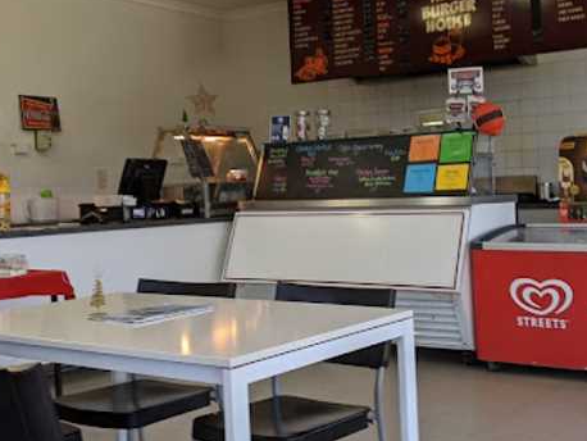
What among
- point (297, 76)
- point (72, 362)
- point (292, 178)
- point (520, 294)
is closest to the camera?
point (72, 362)

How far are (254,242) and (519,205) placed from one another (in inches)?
87.1

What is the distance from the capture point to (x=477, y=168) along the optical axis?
18.4 ft

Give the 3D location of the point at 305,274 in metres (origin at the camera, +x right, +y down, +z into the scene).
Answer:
(0.08, 0.34, 5.60)

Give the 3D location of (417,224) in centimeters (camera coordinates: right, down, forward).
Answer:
(75, 3, 525)

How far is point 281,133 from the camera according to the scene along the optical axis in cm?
623

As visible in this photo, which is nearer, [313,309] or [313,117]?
[313,309]

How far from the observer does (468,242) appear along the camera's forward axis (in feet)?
16.8

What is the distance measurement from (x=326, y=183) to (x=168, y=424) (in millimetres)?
2030

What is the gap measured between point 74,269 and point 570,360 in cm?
287

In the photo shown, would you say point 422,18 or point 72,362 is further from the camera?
point 422,18

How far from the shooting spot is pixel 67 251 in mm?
5174

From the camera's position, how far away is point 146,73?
8.15 meters

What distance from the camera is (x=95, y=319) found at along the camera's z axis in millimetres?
2738

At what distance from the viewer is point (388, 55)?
264 inches

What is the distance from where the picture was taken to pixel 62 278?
14.4 feet

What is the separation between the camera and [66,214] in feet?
21.9

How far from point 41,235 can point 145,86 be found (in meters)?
3.41

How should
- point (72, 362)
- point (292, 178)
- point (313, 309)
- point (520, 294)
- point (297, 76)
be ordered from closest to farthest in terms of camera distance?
point (72, 362), point (313, 309), point (520, 294), point (292, 178), point (297, 76)

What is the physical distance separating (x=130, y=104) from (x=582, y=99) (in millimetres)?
3953

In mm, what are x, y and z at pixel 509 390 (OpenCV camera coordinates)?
(1161, 910, 4715)

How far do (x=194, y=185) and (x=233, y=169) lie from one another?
0.85m

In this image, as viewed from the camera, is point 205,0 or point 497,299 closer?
point 497,299
